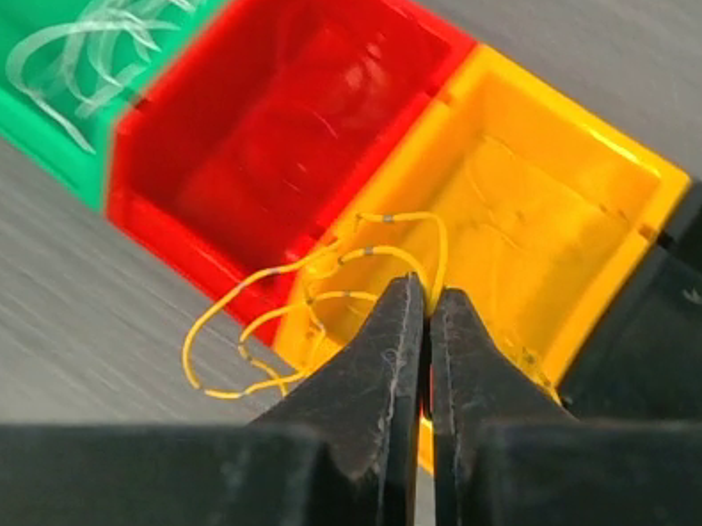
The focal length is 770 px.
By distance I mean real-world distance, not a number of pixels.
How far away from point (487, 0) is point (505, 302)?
0.626ft

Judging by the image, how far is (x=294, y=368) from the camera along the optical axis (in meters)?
0.427

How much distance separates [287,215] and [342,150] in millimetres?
50

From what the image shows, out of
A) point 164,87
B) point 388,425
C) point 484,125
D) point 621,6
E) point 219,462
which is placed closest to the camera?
point 219,462

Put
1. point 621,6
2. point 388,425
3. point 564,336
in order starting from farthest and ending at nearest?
point 621,6 > point 564,336 > point 388,425

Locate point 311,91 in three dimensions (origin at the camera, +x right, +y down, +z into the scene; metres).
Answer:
(-0.022, -0.102, 0.459)

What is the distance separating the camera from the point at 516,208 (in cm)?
42.5

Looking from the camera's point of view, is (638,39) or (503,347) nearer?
(503,347)

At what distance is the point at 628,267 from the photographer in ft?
1.092

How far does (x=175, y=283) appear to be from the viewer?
448 mm

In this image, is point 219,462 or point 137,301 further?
point 137,301

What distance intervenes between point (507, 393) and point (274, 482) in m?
0.058

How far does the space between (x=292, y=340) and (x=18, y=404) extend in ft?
0.552

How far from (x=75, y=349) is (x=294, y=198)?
0.146m

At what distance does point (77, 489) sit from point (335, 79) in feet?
1.444

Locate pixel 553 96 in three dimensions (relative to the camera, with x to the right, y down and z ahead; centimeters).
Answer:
(9.7, -8.0, 35.7)

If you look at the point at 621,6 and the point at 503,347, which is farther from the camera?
the point at 621,6

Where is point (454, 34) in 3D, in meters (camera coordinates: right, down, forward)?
(0.051, -0.113, 0.372)

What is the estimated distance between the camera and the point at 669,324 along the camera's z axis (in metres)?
0.398

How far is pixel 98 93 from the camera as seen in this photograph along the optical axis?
0.477 metres

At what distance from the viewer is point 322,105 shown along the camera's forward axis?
45.6cm

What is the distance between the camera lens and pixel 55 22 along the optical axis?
0.471m

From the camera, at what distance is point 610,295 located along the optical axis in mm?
331
